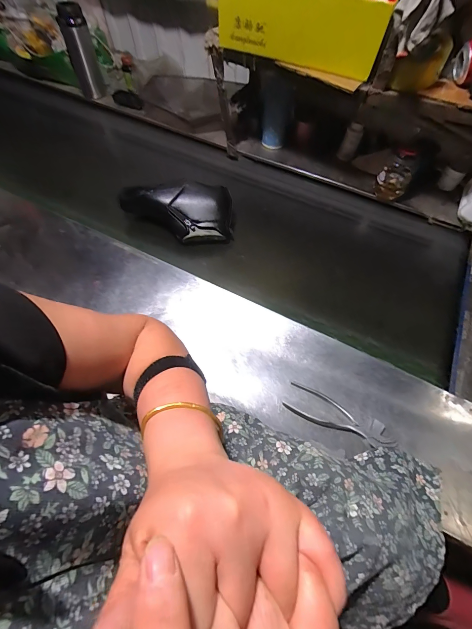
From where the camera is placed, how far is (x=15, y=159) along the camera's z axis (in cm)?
108.1

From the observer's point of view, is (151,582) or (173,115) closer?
(151,582)

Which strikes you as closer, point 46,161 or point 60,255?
point 60,255

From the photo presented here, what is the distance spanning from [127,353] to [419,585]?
47.2 centimetres

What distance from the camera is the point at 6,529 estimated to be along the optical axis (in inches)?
6.58

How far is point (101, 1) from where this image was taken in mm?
881

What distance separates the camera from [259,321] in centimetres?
60.7

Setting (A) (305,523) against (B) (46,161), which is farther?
(B) (46,161)

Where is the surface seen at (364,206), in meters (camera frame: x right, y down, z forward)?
(0.368, -0.310, 0.857)

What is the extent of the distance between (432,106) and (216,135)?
59.0 cm

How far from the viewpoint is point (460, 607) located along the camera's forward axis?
58.4 centimetres

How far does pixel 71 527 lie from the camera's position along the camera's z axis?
0.201 metres

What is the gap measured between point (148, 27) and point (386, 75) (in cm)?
79.8

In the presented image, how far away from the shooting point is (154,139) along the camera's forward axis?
96.9 centimetres

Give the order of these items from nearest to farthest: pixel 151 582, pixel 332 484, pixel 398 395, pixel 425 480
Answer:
pixel 151 582
pixel 332 484
pixel 425 480
pixel 398 395

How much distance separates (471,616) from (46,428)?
85.2 cm

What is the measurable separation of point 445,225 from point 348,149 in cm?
35.3

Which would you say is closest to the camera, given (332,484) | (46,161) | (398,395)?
(332,484)

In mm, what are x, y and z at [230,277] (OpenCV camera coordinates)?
(-13, -86, 701)

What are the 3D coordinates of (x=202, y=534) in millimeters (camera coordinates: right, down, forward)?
(-15, 95, 129)

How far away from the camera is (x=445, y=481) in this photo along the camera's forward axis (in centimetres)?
48.7

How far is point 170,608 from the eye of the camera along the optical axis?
10.3cm

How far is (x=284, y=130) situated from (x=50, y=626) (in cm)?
115.2
